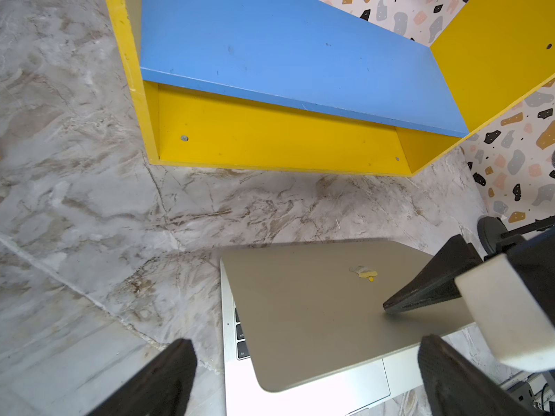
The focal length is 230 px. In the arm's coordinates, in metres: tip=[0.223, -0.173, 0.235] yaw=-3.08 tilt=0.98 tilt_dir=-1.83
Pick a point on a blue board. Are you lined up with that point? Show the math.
Blue board: at (294, 54)
Spot straight below the gripper: (257, 341)
Offset right in the picture ≈ 0.017 m
Offset up in the picture ≈ 0.294 m
Picture right, in the arm's axes = (cos(yaw), sin(yaw)) = (cos(-3.08), sin(-3.08)) = (-0.998, -0.062)
Picture up, in the arm's axes = (-sin(yaw), cos(yaw)) = (0.062, -0.998)
Move = offset right · picture right + offset up · picture up = 0.017 · (-0.998, -0.062) + 0.294 · (0.062, -0.998) = (0.001, -0.294) m
Target = tip + move = (0.223, -0.173) + (0.001, -0.294) = (0.224, -0.467) m
Distance to move = √(0.001² + (-0.294)²) = 0.294 m
Lined up (within 0.02 m)? 0.294 ≥ 0.02, so no
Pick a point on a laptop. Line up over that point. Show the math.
Laptop: at (317, 351)
Spot straight below the gripper: (257, 341)
Offset right in the picture ≈ 0.036 m
Offset up in the picture ≈ -0.006 m
Picture right, in the arm's axes = (cos(yaw), sin(yaw)) = (cos(-3.08), sin(-3.08)) = (-0.998, -0.062)
Picture up, in the arm's axes = (-sin(yaw), cos(yaw)) = (0.062, -0.998)
Move = offset right · picture right + offset up · picture up = 0.036 · (-0.998, -0.062) + (-0.006) · (0.062, -0.998) = (-0.036, 0.004) m
Target = tip + move = (0.223, -0.173) + (-0.036, 0.004) = (0.187, -0.169) m
Distance to move = √((-0.036)² + 0.004²) = 0.036 m
Lined up already (within 0.02 m)? 0.036 ≥ 0.02, so no
